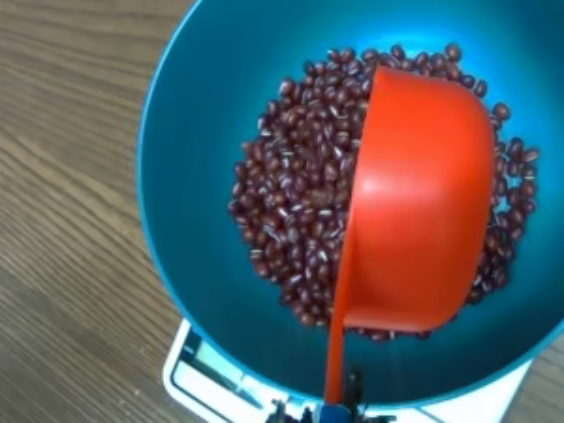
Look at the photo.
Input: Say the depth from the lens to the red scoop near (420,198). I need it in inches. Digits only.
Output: 4.9
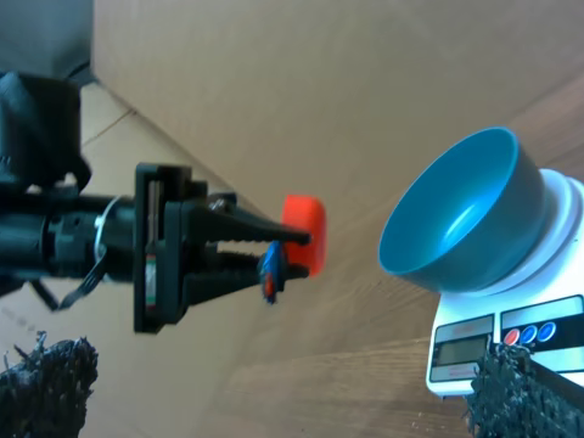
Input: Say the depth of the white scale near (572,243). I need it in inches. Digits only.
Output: 12.2
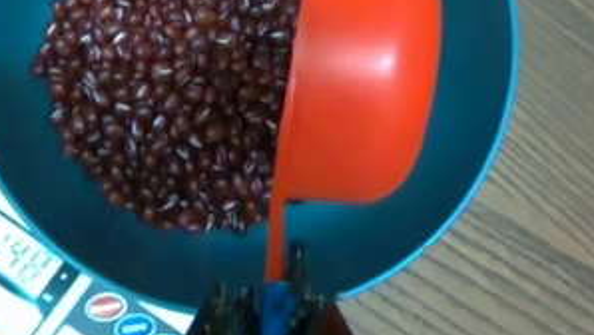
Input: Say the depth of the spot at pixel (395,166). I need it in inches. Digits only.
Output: 5.3
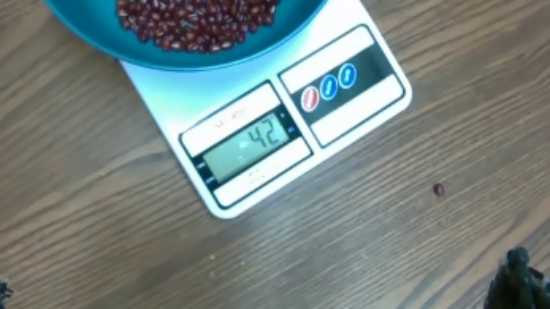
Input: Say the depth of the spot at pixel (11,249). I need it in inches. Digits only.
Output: 12.7
